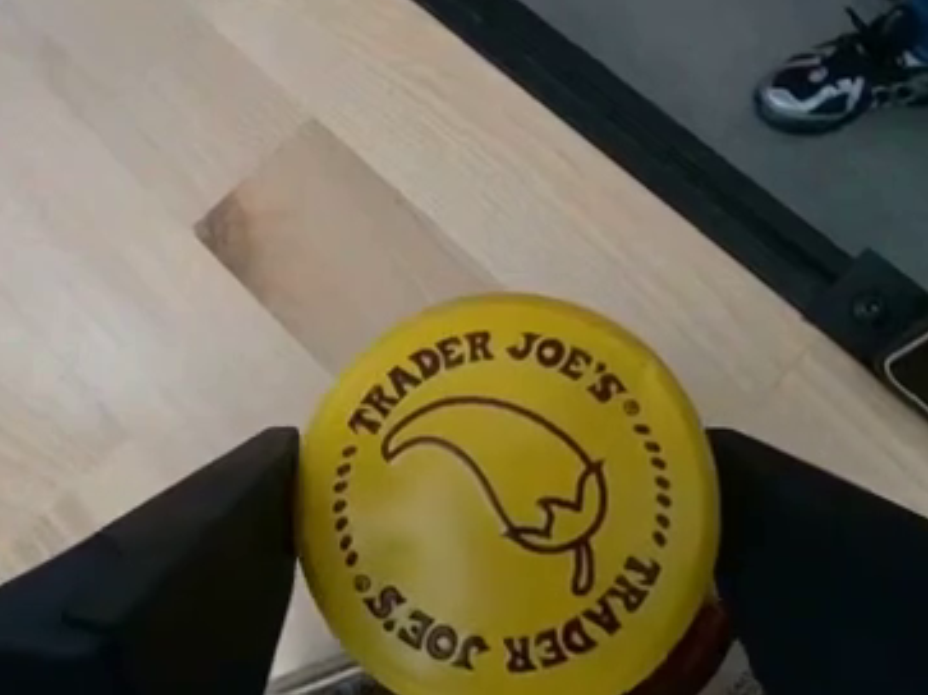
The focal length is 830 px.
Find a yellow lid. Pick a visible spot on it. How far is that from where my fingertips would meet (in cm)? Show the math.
Where the fingertips would meet: at (505, 476), depth ≈ 11.0 cm
Yellow lid: at (510, 486), depth ≈ 9.1 cm
Forward = object depth − fingertip depth = 9.1 − 11.0 = -1.9 cm
Right of the fingertips ≈ -0.1 cm
Down from the fingertips ≈ -0.2 cm
Distance = √(forward² + right² + down²) = √((-1.9)² + (-0.1)² + (-0.2)²) = 1.9 cm
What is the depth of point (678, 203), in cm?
21.2
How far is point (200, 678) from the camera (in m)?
0.07
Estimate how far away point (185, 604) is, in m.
0.07
